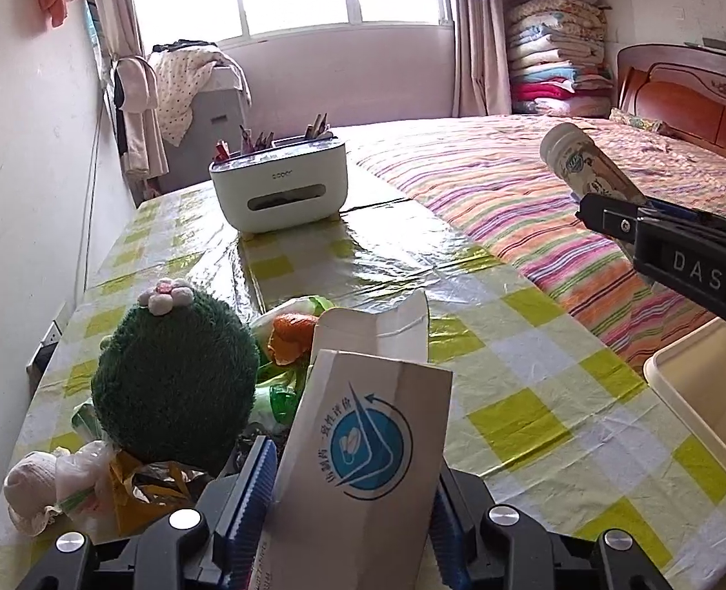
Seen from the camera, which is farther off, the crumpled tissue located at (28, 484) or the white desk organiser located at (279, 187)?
white desk organiser

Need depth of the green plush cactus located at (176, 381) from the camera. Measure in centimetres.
19.1

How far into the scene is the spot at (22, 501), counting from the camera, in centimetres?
16.8

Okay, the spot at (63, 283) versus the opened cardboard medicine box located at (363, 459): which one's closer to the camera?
opened cardboard medicine box located at (363, 459)

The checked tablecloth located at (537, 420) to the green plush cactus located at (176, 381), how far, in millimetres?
233

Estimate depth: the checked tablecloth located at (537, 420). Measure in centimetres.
24.8

